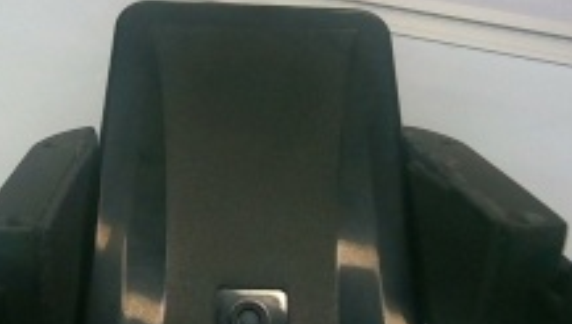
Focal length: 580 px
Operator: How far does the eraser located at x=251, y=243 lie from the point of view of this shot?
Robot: About 3 inches.
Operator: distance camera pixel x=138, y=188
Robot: About 3 inches.
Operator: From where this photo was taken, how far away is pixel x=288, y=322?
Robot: About 3 inches.
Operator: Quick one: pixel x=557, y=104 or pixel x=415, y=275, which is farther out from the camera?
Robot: Pixel x=557, y=104.
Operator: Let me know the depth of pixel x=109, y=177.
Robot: About 3 inches.
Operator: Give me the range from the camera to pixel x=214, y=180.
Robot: About 3 inches.
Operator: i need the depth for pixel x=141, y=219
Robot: About 3 inches.
